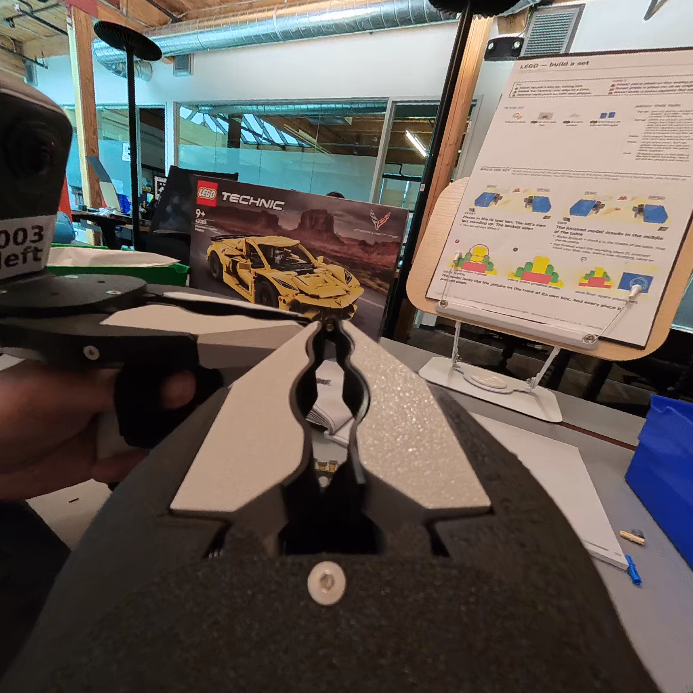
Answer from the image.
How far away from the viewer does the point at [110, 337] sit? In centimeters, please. 12 cm
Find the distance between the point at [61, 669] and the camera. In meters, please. 0.04 m
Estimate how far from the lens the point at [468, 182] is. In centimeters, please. 56 cm
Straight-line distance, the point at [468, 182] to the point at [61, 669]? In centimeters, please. 65 cm
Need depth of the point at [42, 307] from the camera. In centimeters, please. 13 cm
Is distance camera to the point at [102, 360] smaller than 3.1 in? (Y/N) N
